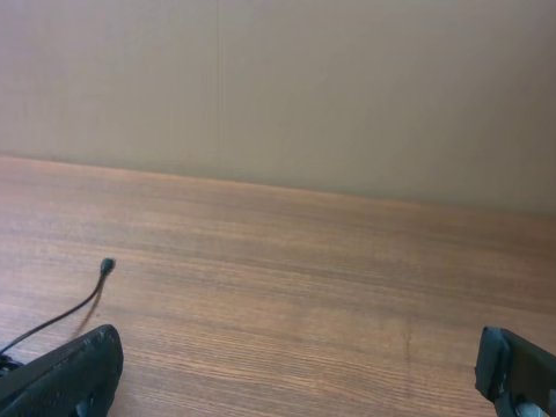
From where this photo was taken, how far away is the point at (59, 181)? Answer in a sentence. It's 62.4 centimetres away.
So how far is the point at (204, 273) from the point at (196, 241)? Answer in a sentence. It comes to 6.9 centimetres.
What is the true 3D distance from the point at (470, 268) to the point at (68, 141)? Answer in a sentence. I get 68.5 centimetres.
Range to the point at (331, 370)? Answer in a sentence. It's roughly 30.7 centimetres from the lens.
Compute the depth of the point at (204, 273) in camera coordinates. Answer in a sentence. I'd say 42.0 centimetres.
